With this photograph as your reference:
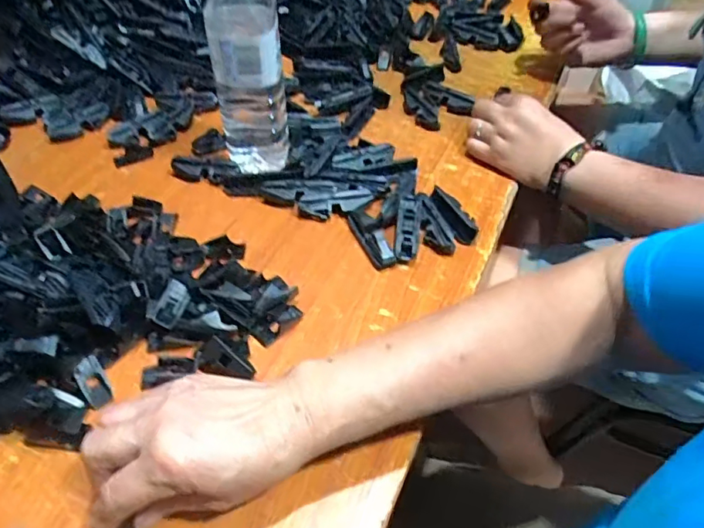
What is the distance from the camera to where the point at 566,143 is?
538 millimetres

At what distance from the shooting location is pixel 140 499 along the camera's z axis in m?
0.29

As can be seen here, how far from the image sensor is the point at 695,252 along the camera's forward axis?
0.28 meters

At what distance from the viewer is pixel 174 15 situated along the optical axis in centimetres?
73.0

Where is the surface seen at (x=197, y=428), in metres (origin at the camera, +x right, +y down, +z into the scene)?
(-0.085, 0.090, 0.296)

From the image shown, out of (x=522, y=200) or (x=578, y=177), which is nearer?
(x=578, y=177)

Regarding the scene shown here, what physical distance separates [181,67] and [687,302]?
63.1cm

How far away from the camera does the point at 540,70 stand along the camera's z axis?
73.7 centimetres

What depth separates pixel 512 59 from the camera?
756 mm

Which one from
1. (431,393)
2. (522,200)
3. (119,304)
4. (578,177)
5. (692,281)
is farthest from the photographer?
(522,200)

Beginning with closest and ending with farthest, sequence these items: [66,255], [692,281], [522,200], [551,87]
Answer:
1. [692,281]
2. [66,255]
3. [522,200]
4. [551,87]

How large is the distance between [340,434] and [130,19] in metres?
0.64

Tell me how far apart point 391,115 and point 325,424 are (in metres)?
0.44

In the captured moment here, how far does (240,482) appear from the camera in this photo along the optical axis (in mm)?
296

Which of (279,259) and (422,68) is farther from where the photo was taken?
(422,68)

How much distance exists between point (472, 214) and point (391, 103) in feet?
0.71

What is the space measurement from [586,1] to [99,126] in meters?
0.62

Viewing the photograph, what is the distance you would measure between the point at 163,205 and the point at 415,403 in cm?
34.4

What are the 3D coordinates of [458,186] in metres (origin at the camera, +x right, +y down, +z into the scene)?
(0.111, -0.081, 0.560)

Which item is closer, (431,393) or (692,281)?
(692,281)

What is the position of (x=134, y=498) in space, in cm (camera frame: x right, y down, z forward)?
(-11.6, 12.6, 28.8)

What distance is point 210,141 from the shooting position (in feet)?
1.95

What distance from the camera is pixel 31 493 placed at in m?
0.34
